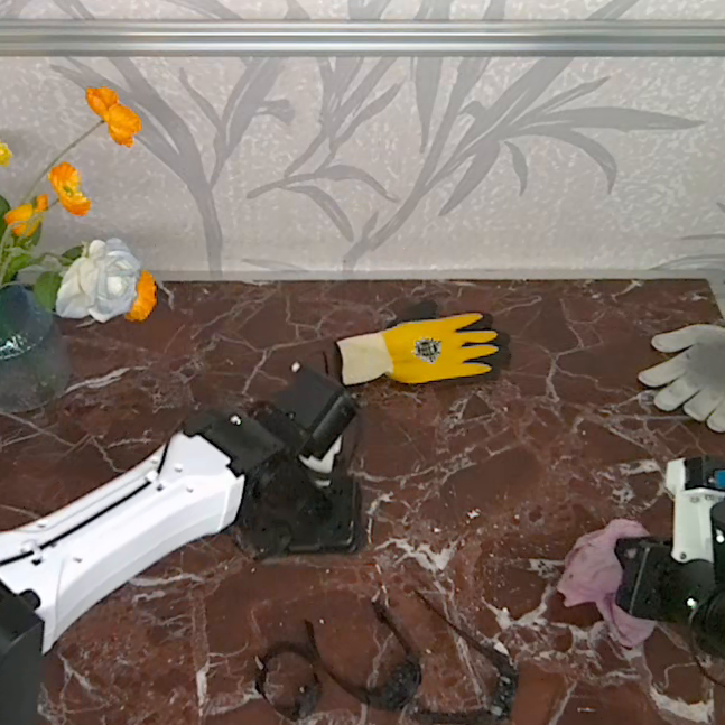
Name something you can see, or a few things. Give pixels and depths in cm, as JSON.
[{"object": "black watch", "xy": [504, 703], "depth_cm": 80.5}, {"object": "white knit glove", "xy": [716, 369], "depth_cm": 112.0}, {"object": "black watch curled strap", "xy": [286, 679], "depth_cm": 86.2}, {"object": "blue glass vase", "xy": [18, 366], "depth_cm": 102.4}, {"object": "artificial flower bouquet", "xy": [96, 279], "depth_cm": 83.2}]
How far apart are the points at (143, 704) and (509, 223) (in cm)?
80.5
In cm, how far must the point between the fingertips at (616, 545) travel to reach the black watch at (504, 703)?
18.9
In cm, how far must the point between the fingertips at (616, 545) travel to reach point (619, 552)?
1.4
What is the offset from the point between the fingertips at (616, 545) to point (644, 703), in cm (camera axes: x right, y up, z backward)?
4.6, -17.4, -4.8
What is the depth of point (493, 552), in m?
0.95
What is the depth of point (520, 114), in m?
1.08
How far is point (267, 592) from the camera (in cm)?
92.4
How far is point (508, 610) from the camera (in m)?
0.91
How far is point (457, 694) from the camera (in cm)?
85.2
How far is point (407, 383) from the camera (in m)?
1.10
